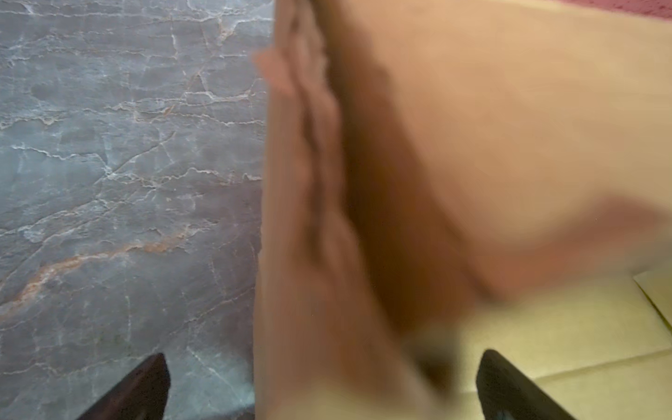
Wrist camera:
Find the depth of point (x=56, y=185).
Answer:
approx. 179 mm
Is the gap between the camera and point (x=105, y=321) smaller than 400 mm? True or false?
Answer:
true
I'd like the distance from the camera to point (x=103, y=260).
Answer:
approx. 173 mm
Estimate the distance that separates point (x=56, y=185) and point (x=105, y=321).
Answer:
approx. 83 mm
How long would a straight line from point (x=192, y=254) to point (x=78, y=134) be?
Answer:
approx. 105 mm
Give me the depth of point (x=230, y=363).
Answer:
approx. 171 mm
